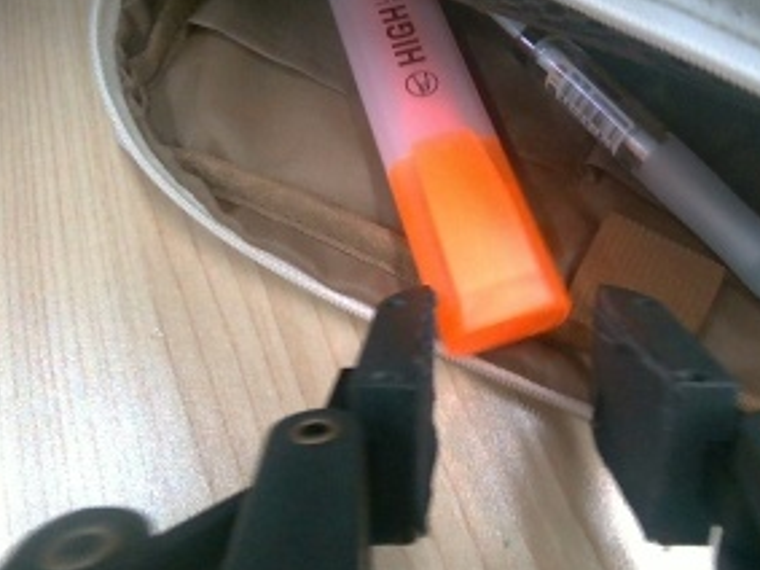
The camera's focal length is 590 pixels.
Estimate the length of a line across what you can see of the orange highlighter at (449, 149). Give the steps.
Real size ≈ 2.5 cm
Edge pixels: (384, 174), (495, 133)
Size in pixels = √((495 - 384)² + (174 - 133)²) = 118 px
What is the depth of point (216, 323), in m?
0.128
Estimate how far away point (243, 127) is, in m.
0.136
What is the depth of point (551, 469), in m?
0.116
